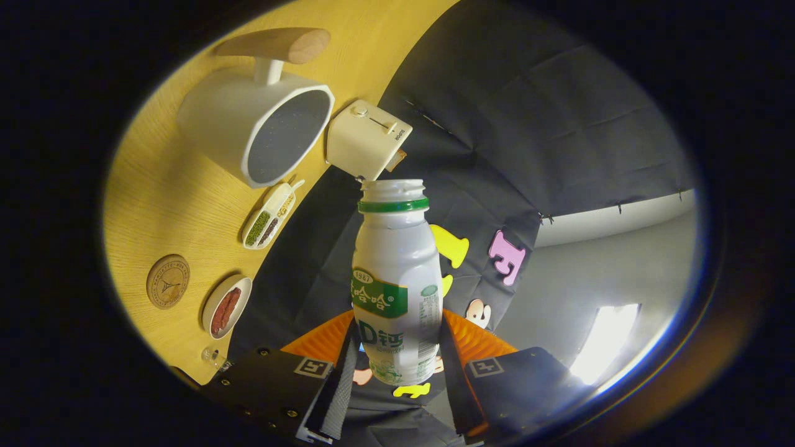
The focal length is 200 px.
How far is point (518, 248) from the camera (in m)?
1.337
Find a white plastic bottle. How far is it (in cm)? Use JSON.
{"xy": [395, 275], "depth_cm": 9.9}
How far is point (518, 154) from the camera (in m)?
1.052
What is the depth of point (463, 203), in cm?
116.8
